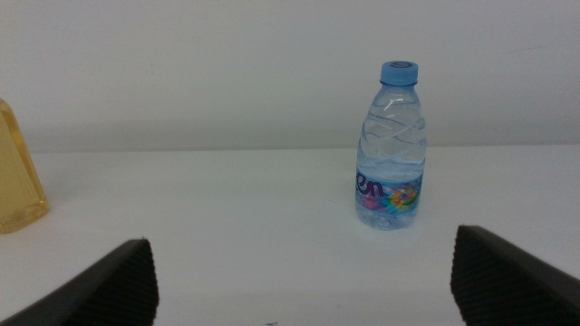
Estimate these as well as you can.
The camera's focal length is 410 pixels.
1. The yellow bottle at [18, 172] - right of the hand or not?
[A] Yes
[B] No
[B] No
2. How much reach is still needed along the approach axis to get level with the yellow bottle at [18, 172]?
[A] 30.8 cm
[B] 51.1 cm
[A] 30.8 cm
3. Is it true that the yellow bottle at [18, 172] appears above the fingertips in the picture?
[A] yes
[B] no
[A] yes
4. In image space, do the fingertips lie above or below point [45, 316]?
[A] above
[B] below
[A] above
